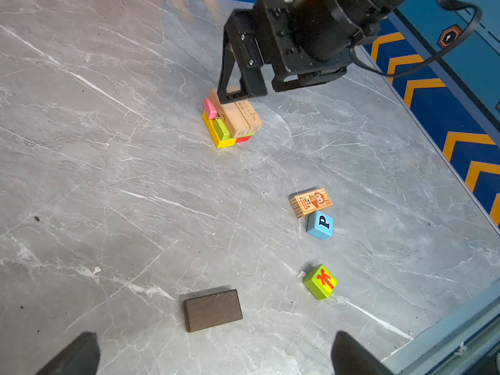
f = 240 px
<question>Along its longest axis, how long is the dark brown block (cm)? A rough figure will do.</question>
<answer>6</answer>
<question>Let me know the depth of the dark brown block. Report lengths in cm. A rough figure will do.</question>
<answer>26</answer>
